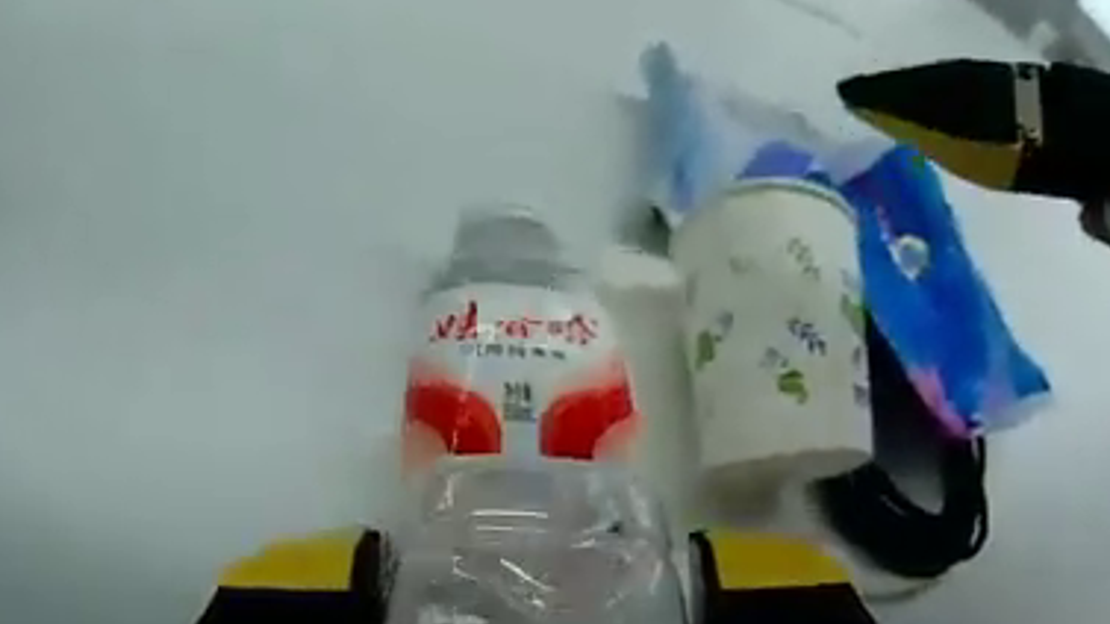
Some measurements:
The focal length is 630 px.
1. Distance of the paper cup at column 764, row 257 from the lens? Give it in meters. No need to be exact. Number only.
0.17
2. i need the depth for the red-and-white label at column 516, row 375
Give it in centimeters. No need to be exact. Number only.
9
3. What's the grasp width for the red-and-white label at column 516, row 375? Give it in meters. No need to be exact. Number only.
0.03
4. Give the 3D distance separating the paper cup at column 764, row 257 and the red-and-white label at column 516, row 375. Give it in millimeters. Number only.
109
